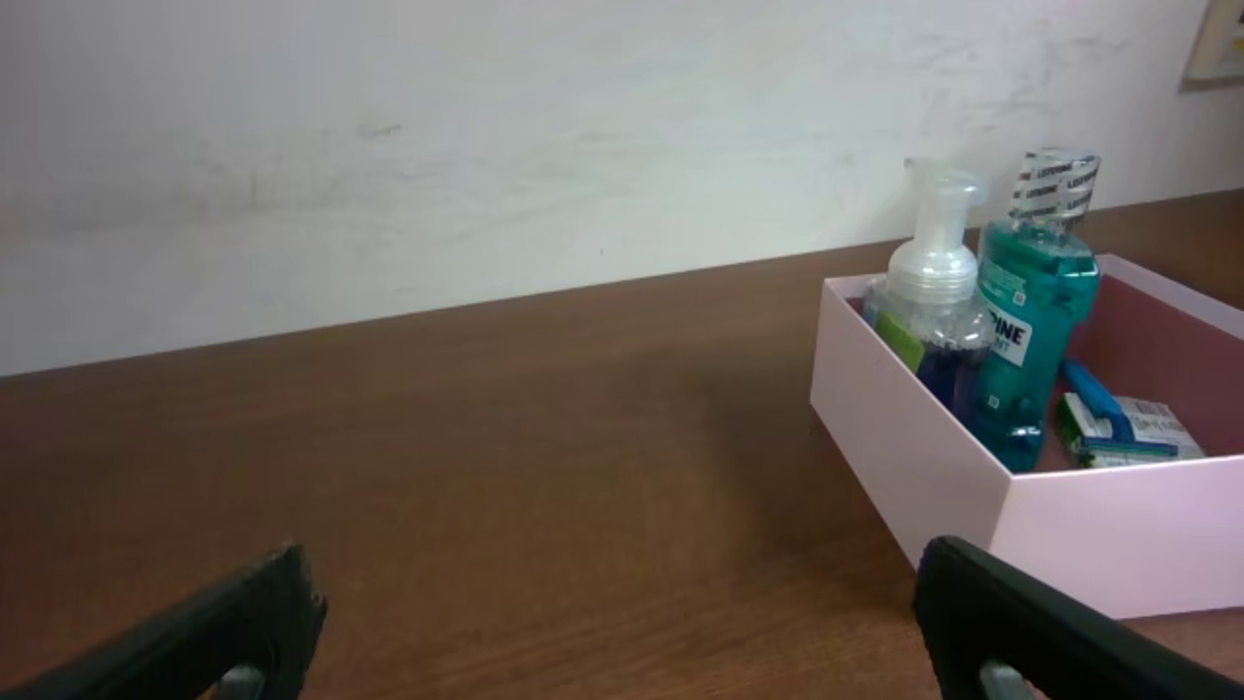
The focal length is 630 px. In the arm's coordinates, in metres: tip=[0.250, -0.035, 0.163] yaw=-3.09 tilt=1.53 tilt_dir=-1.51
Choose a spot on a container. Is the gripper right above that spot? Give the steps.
Container: at (1124, 533)
Going straight down, the gripper lands: below the image
Error right in the image: about 0.191 m
Error up in the image: about 0.116 m
Image right, in the arm's axes = (cos(yaw), sin(yaw)) = (cos(-3.09), sin(-3.09)) = (-0.999, -0.052)
Image up, in the arm's axes = (-sin(yaw), cos(yaw)) = (0.052, -0.999)
Move = error right * image right + error up * image up = 0.191 * (-0.999, -0.052) + 0.116 * (0.052, -0.999) = (-0.185, -0.126) m
New position = tip + move = (0.250, -0.035) + (-0.185, -0.126) = (0.065, -0.161) m
Length of the move = sqrt((-0.185)^2 + (-0.126)^2) = 0.224 m
Lined up (within 0.02 m)? 0.224 >= 0.02, so no
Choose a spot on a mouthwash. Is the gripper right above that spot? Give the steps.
Mouthwash: at (1038, 263)
Going straight down, the gripper lands: below the image
Error right in the image: about 0.202 m
Error up in the image: about 0.226 m
Image right, in the arm's axes = (cos(yaw), sin(yaw)) = (cos(-3.09), sin(-3.09)) = (-0.999, -0.052)
Image up, in the arm's axes = (-sin(yaw), cos(yaw)) = (0.052, -0.999)
Move = error right * image right + error up * image up = 0.202 * (-0.999, -0.052) + 0.226 * (0.052, -0.999) = (-0.190, -0.236) m
New position = tip + move = (0.250, -0.035) + (-0.190, -0.236) = (0.060, -0.271) m
Length of the move = sqrt((-0.190)^2 + (-0.236)^2) = 0.303 m
Lined up (within 0.02 m)? 0.303 >= 0.02, so no
